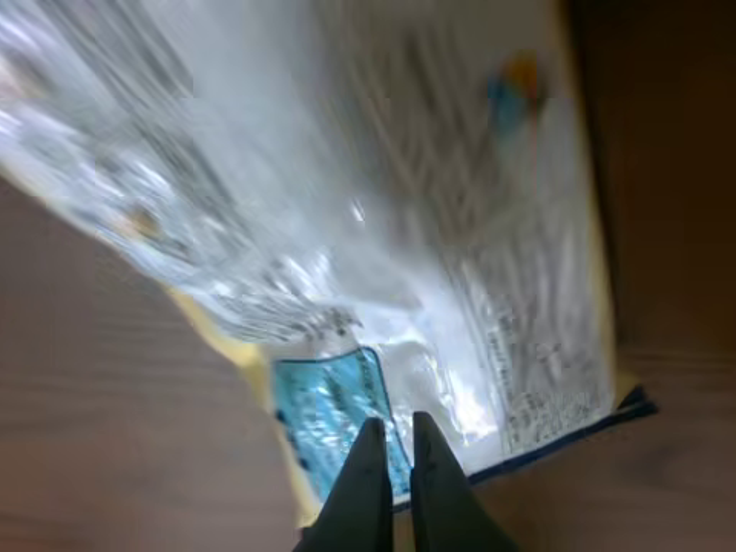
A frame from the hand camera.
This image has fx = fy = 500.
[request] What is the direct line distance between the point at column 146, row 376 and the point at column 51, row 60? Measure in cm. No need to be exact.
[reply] approximately 11 centimetres
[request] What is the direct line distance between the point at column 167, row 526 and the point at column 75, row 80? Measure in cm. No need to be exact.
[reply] approximately 20 centimetres
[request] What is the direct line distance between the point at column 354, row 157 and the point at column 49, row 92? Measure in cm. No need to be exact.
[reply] approximately 8 centimetres
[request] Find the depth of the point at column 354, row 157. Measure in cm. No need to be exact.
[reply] approximately 14 centimetres
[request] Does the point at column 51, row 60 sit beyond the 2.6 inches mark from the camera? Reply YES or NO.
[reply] YES
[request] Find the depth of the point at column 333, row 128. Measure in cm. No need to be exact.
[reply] approximately 14 centimetres
